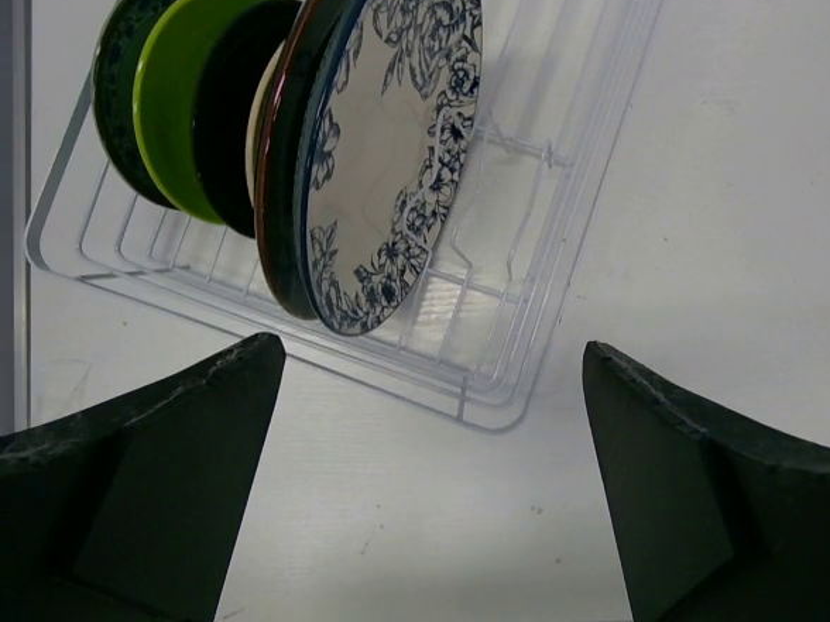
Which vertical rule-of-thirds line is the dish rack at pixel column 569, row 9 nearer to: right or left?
Right
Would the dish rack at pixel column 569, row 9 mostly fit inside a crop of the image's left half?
No
